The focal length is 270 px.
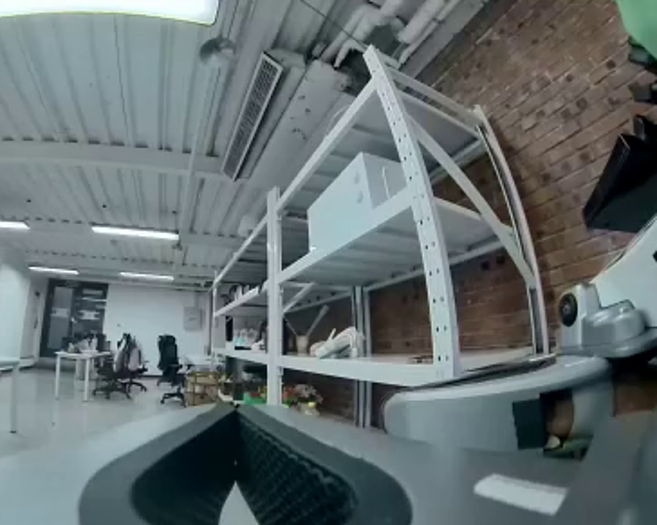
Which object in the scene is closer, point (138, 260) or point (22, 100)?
point (22, 100)

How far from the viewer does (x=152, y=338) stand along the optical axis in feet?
15.95

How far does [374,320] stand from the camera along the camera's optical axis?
1.71m

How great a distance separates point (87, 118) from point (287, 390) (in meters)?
2.75

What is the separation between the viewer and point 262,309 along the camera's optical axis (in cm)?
254.7

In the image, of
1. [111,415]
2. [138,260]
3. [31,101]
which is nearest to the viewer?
[31,101]

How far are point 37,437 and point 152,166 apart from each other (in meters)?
2.90

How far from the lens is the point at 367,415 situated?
153.4 centimetres

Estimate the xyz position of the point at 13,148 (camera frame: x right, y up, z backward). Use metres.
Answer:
(-2.802, 1.184, -1.327)

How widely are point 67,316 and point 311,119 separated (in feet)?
19.88

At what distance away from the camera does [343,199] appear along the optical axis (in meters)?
1.03

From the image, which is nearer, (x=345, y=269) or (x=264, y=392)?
(x=345, y=269)

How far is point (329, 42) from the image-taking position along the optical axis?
1.62 meters

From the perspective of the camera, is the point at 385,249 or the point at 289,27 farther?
the point at 289,27

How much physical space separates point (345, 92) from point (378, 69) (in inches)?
35.83

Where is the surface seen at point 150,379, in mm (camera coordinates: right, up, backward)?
(-4200, -2979, -5359)

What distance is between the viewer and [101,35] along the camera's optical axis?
1.04 meters

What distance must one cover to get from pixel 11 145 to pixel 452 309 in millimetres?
3450

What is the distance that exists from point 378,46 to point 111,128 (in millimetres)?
2213

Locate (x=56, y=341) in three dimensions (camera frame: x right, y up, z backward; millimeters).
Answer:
(-5498, -1708, -3651)

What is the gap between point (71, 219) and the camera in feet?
9.47

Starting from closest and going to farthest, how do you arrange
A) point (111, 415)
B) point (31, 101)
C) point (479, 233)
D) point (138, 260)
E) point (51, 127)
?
point (479, 233) < point (31, 101) < point (51, 127) < point (111, 415) < point (138, 260)

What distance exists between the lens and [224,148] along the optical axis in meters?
2.43
